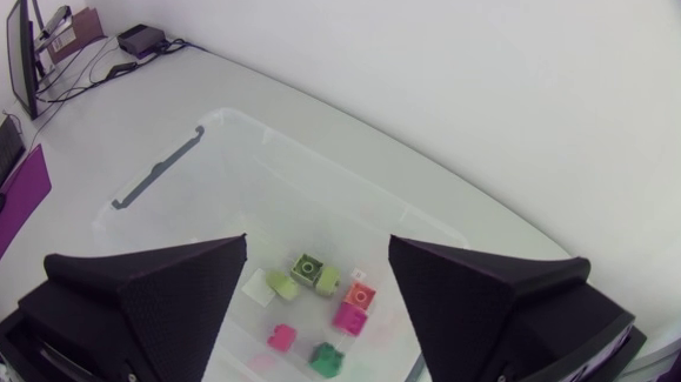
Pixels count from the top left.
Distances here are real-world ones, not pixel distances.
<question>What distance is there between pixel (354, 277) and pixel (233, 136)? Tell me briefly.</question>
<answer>About 0.228 meters, straight-line.</answer>
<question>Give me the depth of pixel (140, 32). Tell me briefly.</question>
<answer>Somewhere near 0.615 meters.</answer>
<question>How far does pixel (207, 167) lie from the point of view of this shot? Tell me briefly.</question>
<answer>About 0.270 meters from the camera.</answer>
